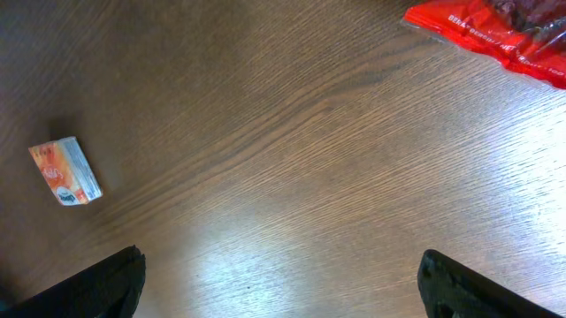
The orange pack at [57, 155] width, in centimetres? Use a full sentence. From the image, the width of the orange pack at [57, 155] is estimated at 4.8 centimeters.
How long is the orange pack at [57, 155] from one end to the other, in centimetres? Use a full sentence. Taking its longest dimension, the orange pack at [57, 155] measures about 7.4 centimeters.
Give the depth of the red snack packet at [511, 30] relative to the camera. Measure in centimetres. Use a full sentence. Relative to the camera, the red snack packet at [511, 30] sits at a depth of 13.1 centimeters.
